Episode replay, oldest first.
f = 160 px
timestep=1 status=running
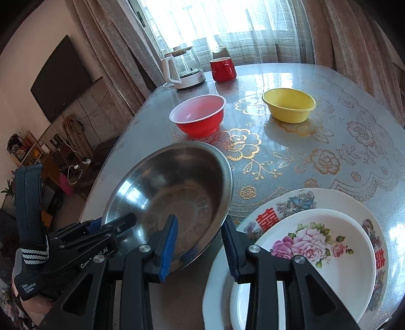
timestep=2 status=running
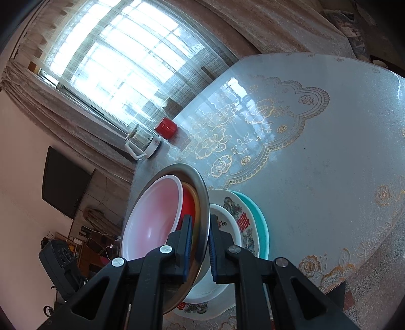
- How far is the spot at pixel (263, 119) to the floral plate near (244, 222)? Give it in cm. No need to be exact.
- ~24 cm.
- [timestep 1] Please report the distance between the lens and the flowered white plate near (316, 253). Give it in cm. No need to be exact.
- ~11 cm.
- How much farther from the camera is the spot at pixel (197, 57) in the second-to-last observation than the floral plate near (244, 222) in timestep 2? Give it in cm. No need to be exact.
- 61 cm.
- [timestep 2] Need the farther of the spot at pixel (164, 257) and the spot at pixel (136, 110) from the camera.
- The spot at pixel (136, 110).
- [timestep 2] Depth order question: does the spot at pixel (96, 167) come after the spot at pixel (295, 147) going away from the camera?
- Yes.
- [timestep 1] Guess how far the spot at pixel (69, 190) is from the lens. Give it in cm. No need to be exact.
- ~156 cm.
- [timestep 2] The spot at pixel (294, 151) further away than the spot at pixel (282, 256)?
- Yes.
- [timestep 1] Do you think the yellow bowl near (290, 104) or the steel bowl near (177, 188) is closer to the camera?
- The steel bowl.
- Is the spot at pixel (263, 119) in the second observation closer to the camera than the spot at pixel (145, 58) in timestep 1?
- Yes.
